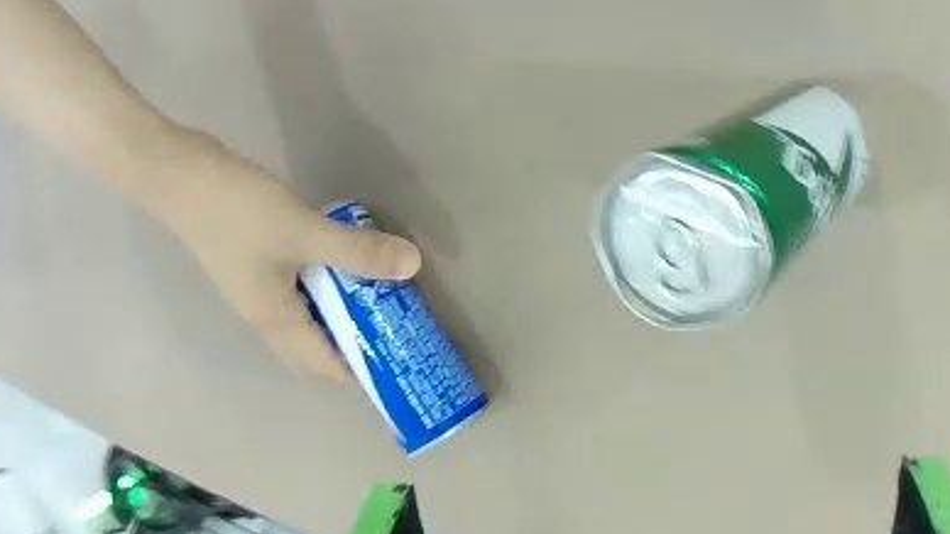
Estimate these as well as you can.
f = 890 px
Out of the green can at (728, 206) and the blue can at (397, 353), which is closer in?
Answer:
The green can
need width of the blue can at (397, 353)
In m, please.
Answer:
0.053 m
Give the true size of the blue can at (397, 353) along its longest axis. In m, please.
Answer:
0.097 m
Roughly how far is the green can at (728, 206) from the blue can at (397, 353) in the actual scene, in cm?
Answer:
25.9 cm
